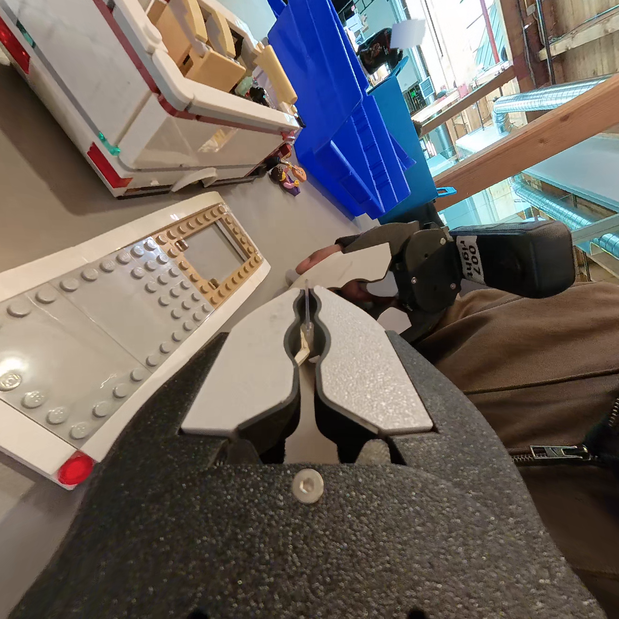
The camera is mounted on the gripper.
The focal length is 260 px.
The nearer to the camera, of the spot at (508, 156) and the spot at (396, 444), is the spot at (396, 444).
Of the two, the spot at (329, 270) and the spot at (164, 295), the farther is the spot at (329, 270).
Seen from the camera, the spot at (589, 480) lies at a depth of nineteen centimetres.
The 3D distance between the spot at (164, 295) and the spot at (329, 270) comes to eleven centimetres.
